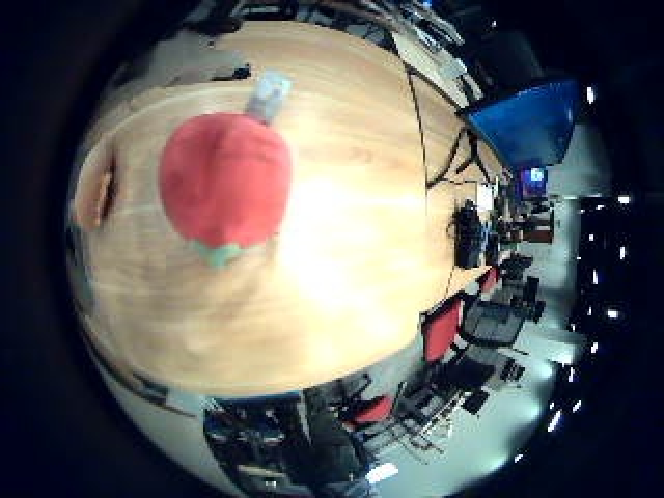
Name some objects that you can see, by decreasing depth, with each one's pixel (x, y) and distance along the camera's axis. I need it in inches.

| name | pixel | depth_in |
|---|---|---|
| red chair | [440, 328] | 33.8 |
| black electronic device | [467, 223] | 15.1 |

